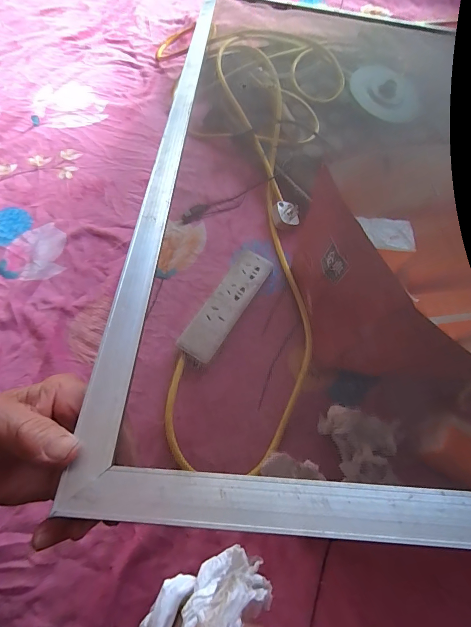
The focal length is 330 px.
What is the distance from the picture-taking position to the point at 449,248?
437 millimetres

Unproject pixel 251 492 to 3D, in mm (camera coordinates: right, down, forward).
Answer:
(9, 103, 190)

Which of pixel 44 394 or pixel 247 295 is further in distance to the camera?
pixel 247 295

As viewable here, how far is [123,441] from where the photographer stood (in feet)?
0.699

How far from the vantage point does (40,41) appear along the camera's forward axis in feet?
2.519

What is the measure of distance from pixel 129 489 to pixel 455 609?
1.307 feet

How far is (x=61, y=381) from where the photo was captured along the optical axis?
23.9 cm

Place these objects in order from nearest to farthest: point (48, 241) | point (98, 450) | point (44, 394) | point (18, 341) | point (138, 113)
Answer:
point (98, 450)
point (44, 394)
point (18, 341)
point (48, 241)
point (138, 113)

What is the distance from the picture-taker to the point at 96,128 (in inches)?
25.98

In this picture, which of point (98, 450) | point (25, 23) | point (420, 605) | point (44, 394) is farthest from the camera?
point (25, 23)

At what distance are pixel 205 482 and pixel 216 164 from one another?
58.9 centimetres

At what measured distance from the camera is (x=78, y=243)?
0.542 m

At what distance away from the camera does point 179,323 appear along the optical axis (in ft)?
1.601

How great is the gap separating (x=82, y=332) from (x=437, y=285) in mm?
484

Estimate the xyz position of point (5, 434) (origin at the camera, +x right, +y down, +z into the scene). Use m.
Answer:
(-0.135, 0.071, 0.195)

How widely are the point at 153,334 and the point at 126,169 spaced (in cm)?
34.4

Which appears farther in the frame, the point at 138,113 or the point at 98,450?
the point at 138,113

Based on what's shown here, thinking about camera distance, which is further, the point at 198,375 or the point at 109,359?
the point at 198,375

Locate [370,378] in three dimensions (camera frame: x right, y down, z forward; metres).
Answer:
(0.176, 0.085, 0.431)

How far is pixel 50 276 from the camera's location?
0.513 meters

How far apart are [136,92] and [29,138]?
246mm

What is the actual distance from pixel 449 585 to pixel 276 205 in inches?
21.28

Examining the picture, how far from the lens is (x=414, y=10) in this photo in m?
0.978
